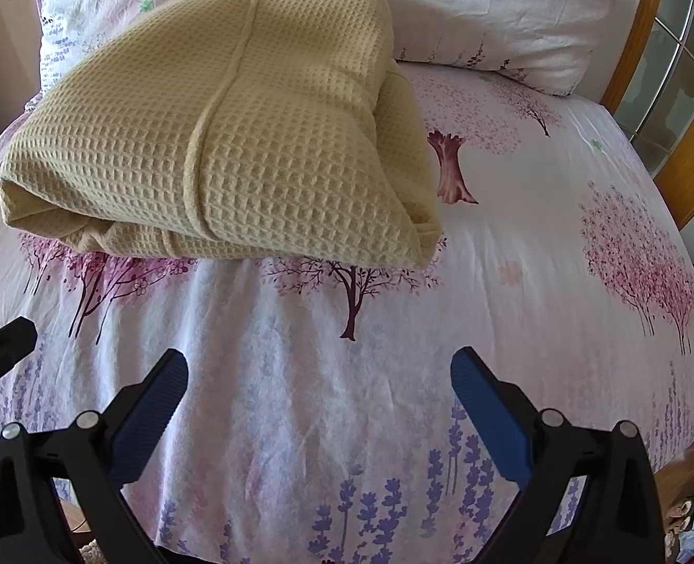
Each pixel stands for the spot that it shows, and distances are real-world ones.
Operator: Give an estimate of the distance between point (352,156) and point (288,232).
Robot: 3.8cm
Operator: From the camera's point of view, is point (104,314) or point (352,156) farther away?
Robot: point (104,314)
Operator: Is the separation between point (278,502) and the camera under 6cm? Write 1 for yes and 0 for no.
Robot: 0
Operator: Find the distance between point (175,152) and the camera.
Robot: 10.2cm
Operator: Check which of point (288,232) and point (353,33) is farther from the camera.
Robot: point (353,33)
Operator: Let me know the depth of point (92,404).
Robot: 14.2cm
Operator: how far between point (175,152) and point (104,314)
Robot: 14.2cm
